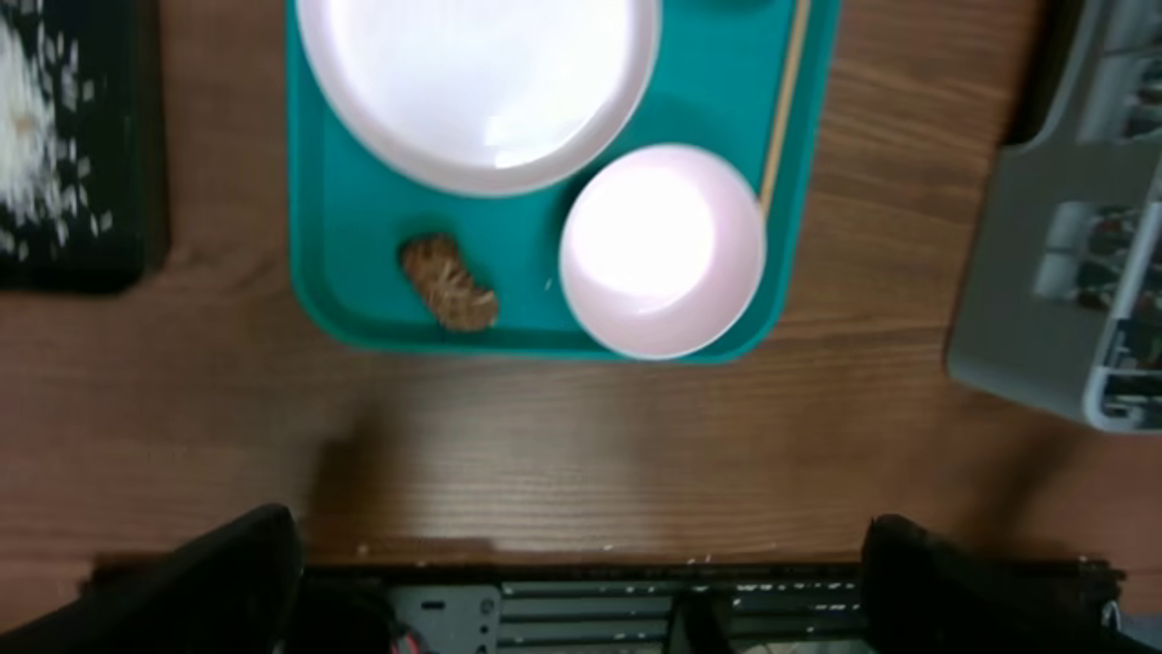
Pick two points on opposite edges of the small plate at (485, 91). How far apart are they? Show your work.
True size ≈ 16.8 cm
Edges: (329, 98), (640, 98)
Size in pixels = 640 − 329 = 311 px
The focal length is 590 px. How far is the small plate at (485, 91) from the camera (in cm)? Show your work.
Depth = focal length × true size ÷ size in pixels = 590 × 16.8 ÷ 311 = 31.9 cm
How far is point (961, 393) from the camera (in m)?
0.456
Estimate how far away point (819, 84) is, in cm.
35.6
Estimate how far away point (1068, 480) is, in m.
0.500
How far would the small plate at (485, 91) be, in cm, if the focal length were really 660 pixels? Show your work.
Depth = focal length × true size ÷ size in pixels = 660 × 16.8 ÷ 311 = 35.7 cm
